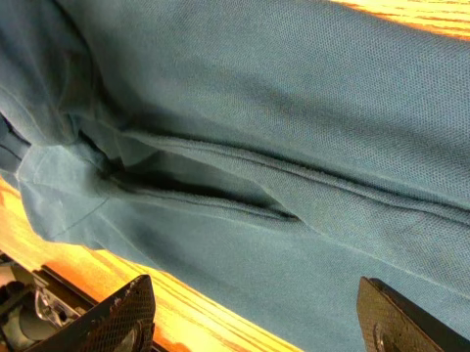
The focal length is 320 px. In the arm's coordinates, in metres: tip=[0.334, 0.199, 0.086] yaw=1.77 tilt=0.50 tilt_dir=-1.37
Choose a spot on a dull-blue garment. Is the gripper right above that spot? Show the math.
Dull-blue garment: at (289, 147)
Going straight down, the gripper lands at: (338, 190)
Gap right in the image ~ -0.032 m
Gap up in the image ~ 0.014 m
Image right, in the arm's axes = (cos(yaw), sin(yaw)) = (cos(1.77), sin(1.77)) = (-0.198, 0.980)
Image up, in the arm's axes = (-sin(yaw), cos(yaw)) = (-0.980, -0.198)
Move = gap right * image right + gap up * image up = -0.032 * (-0.198, 0.980) + 0.014 * (-0.980, -0.198) = (-0.007, -0.034) m
Goal = tip + move = (0.334, 0.199) + (-0.007, -0.034) = (0.327, 0.165) m
Distance to move = sqrt((-0.007)**2 + (-0.034)**2) = 0.035 m
Lined up (within 0.02 m)? 0.035 >= 0.02, so no
